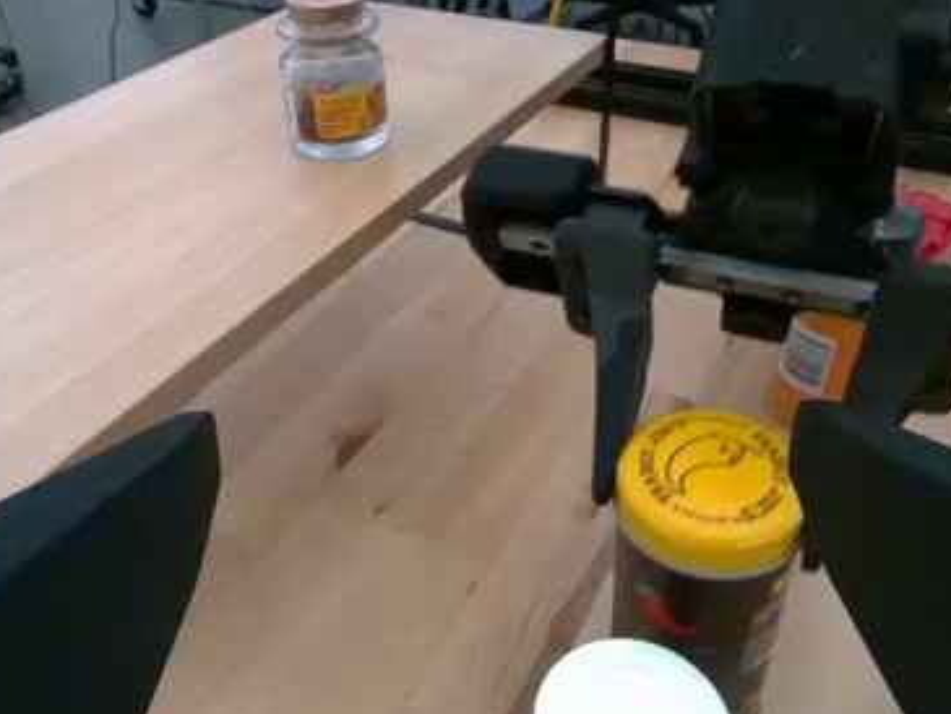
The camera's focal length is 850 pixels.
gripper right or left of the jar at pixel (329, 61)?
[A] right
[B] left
[A] right
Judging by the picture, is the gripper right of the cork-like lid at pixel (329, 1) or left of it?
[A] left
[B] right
[B] right
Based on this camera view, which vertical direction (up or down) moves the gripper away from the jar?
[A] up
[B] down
[B] down
